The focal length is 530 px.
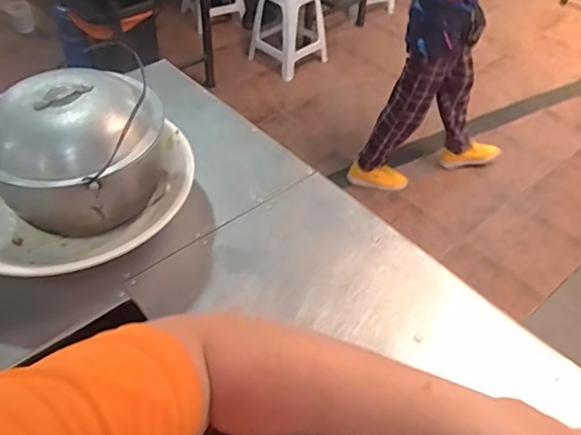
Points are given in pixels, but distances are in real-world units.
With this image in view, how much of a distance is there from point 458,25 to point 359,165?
0.862 metres

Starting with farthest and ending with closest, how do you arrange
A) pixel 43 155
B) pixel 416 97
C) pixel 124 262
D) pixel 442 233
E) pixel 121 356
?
pixel 442 233, pixel 416 97, pixel 124 262, pixel 43 155, pixel 121 356

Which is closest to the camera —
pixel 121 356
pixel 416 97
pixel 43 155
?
pixel 121 356

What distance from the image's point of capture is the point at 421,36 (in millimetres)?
1983

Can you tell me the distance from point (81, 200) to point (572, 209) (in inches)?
102.11

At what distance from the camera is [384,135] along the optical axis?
2.326 meters

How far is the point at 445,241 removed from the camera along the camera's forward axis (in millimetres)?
2439

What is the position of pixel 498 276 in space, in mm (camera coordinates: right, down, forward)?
(900, 256, 2313)

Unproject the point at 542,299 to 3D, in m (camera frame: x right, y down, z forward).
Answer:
(1.049, 0.342, 2.226)

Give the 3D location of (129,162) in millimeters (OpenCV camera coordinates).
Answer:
(-174, -59, 573)

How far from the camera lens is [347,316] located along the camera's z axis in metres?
0.580

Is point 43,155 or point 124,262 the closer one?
point 43,155

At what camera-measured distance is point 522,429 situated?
363mm

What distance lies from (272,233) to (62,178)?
251 mm

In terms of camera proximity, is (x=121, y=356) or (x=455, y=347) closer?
(x=121, y=356)

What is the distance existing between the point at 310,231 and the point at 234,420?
326 millimetres

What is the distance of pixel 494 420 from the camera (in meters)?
0.358

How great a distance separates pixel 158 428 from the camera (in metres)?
0.305

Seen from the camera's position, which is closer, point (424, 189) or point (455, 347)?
point (455, 347)

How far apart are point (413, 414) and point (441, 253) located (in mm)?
2126

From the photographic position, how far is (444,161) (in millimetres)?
2723

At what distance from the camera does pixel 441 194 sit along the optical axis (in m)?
2.605

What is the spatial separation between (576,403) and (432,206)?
2.106 metres
